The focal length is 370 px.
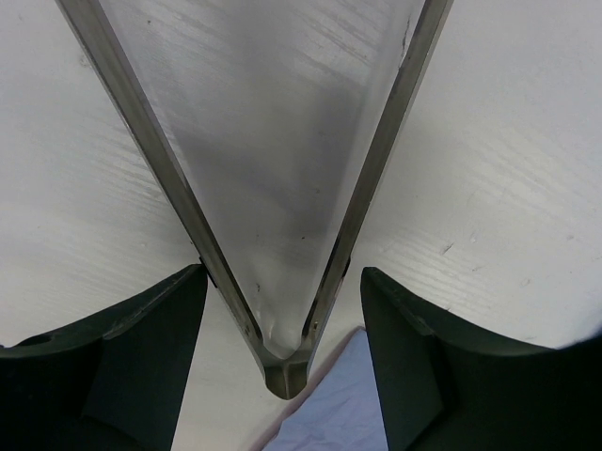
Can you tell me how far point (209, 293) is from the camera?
172 millimetres

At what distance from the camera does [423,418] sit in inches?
3.13

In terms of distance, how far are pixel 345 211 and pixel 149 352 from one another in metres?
0.094

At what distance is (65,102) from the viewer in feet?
0.422

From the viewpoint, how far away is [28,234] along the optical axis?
5.96 inches

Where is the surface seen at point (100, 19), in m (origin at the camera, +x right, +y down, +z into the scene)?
(-0.064, -0.069, 0.117)

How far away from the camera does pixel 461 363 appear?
0.061m

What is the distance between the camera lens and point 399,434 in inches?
3.86

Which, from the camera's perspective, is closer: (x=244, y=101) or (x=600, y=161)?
(x=244, y=101)

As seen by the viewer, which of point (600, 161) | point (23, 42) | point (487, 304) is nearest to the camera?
point (23, 42)

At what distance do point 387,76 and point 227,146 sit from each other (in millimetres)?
64

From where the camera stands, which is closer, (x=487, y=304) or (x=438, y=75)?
(x=438, y=75)

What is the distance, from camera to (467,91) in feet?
0.451

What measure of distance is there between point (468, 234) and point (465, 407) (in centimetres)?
12.2

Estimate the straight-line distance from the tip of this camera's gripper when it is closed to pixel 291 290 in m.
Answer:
0.028

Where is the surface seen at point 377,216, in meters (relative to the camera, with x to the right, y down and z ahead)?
(0.035, -0.006, 0.159)

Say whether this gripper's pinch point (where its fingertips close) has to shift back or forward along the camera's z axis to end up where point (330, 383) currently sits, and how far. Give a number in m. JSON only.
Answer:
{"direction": "forward", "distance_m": 0.056}

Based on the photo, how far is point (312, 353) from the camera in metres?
0.194

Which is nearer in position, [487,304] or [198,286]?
[198,286]

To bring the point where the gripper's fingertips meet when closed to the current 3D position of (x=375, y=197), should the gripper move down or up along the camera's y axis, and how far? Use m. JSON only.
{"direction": "up", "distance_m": 0.031}

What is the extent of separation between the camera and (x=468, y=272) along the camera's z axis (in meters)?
0.178

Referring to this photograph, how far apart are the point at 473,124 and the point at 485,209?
0.132 feet

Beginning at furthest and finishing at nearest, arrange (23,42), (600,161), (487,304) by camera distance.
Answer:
(487,304), (600,161), (23,42)

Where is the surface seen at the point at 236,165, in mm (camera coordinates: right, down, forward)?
(-24, -26, 144)

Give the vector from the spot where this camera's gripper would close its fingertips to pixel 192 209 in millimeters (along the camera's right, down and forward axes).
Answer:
(-38, -26, 2)

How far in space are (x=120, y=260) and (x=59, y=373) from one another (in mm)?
108

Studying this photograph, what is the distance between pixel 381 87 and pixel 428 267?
0.284 feet
